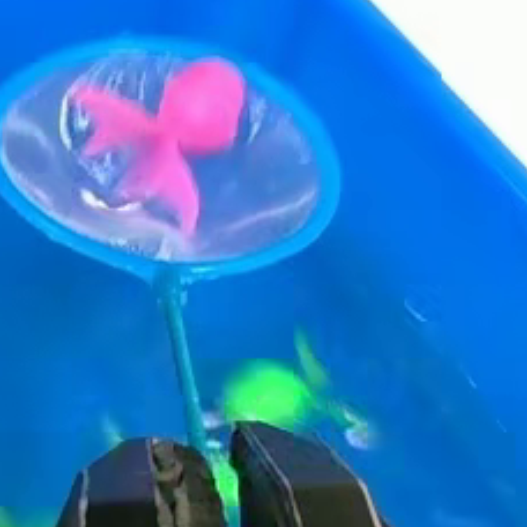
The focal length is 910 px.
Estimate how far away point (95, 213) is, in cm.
18.8
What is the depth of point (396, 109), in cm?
26.8
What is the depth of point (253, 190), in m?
0.196
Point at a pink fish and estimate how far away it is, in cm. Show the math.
Location: (195, 123)
Edges: (77, 90), (214, 151)
Size in the image = √((214 - 77)² + (151 - 90)²) = 150 px
Actual size ≈ 3.3 cm
Distance = focal length · actual size / size in the image = 910 · 3.3 / 150 = 20.0 cm
